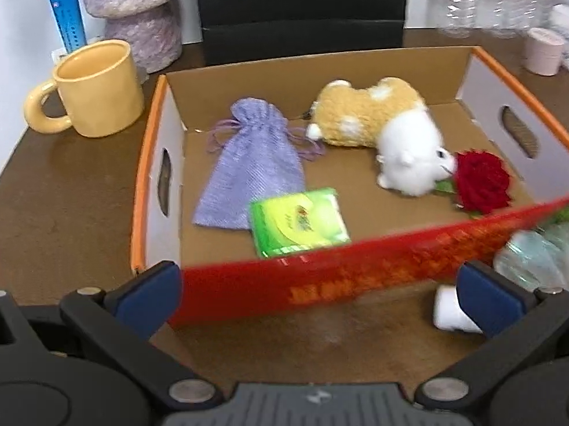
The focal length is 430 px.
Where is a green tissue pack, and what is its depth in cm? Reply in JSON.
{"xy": [298, 221], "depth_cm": 31.1}
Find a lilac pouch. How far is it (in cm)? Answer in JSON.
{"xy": [252, 174], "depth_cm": 35.3}
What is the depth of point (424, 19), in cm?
65.5
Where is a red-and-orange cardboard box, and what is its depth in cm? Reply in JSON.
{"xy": [381, 279], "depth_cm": 27.5}
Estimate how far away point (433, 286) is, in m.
0.295
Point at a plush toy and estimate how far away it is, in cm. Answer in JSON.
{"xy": [381, 122], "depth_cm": 37.7}
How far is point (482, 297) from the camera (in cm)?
11.8
